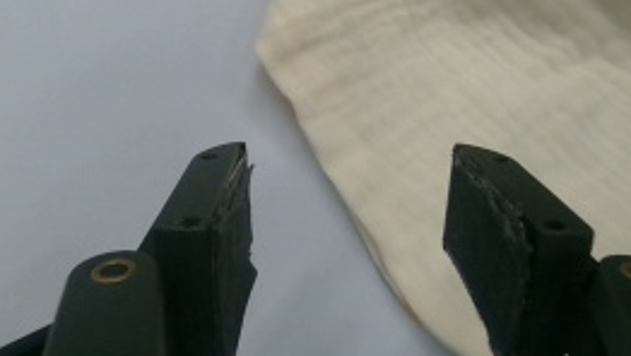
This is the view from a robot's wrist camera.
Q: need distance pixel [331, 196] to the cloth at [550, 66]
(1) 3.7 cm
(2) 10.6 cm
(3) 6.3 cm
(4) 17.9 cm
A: 2
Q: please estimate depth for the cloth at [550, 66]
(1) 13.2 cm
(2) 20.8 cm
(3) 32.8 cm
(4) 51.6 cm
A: 2
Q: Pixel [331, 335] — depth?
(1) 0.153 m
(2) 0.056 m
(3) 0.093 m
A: 1
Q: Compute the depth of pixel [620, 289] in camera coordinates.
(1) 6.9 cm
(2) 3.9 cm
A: 1
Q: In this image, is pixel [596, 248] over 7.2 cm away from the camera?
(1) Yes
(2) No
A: 1
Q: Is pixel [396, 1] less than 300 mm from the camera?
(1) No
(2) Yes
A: 2
